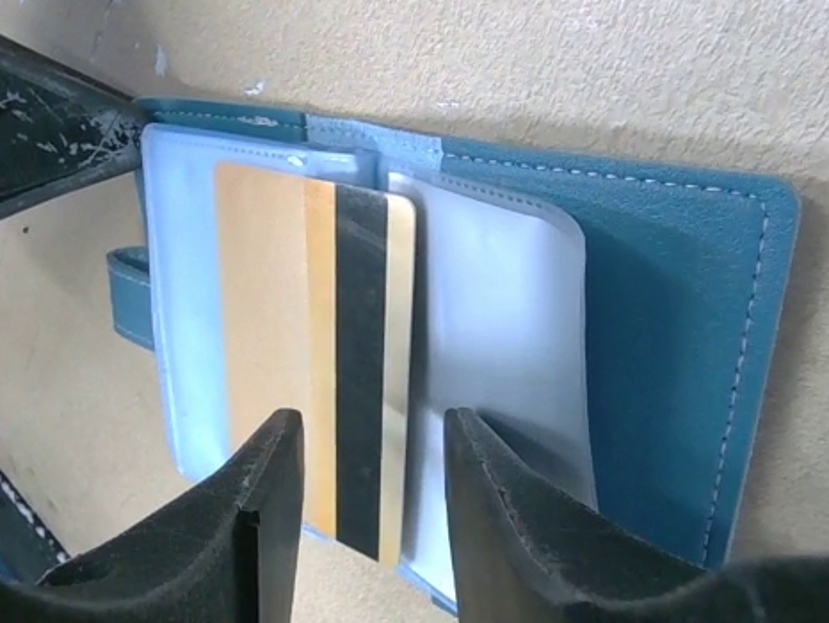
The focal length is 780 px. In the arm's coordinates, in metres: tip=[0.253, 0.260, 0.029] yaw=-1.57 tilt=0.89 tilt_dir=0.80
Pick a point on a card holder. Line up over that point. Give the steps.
Card holder: at (689, 228)
Spot straight below the gripper: (407, 407)
Error right in the image ≈ 0.050 m
Error up in the image ≈ 0.042 m
Image right, in the arm's axes = (cos(yaw), sin(yaw)) = (cos(-1.57), sin(-1.57)) = (0.001, -1.000)
Image up, in the arm's axes = (-sin(yaw), cos(yaw)) = (1.000, 0.001)
Move = error right × image right + error up × image up = 0.050 × (0.001, -1.000) + 0.042 × (1.000, 0.001) = (0.042, -0.050) m
Target = tip + move = (0.253, 0.260) + (0.042, -0.050) = (0.295, 0.210) m
Distance to move = √(0.042² + (-0.050)²) = 0.065 m
Lined up to begin with (within 0.02 m)? 0.065 ≥ 0.02, so no
